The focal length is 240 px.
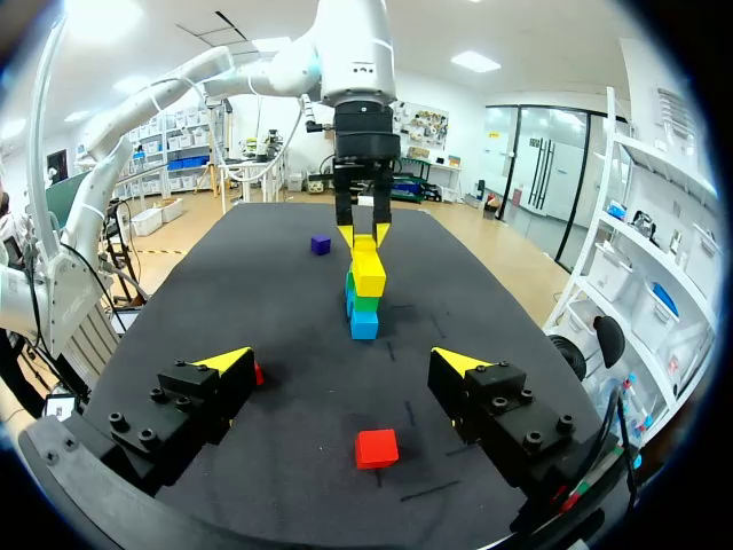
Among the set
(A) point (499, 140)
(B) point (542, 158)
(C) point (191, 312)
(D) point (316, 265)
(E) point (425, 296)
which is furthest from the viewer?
(A) point (499, 140)

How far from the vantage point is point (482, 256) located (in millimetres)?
2339

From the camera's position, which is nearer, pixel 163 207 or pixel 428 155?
pixel 163 207

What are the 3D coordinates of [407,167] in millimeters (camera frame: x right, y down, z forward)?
(1011, -1799, 4058)

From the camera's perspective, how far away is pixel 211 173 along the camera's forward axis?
11.470ft

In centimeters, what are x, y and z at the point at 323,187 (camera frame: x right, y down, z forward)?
(-46.4, -133.5, 389.2)

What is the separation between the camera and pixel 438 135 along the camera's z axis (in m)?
3.902

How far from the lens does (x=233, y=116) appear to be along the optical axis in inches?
130.04

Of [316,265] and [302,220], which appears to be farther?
[302,220]

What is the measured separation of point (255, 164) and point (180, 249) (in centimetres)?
109.1

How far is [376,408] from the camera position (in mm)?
216

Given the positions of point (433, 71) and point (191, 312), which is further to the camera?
point (433, 71)

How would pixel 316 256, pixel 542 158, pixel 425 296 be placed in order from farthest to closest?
1. pixel 542 158
2. pixel 316 256
3. pixel 425 296

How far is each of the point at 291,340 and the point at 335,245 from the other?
0.926ft

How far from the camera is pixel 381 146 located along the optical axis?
0.217 metres

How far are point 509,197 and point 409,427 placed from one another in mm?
4617

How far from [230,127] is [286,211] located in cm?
400.3

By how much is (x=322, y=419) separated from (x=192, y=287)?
0.307 meters

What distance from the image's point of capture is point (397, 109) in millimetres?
3627

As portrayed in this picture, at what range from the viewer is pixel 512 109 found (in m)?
2.991

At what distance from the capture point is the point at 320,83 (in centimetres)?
27.2

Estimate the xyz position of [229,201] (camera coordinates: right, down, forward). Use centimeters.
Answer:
(-177.5, -96.4, 313.3)

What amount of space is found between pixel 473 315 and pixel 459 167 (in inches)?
182.71
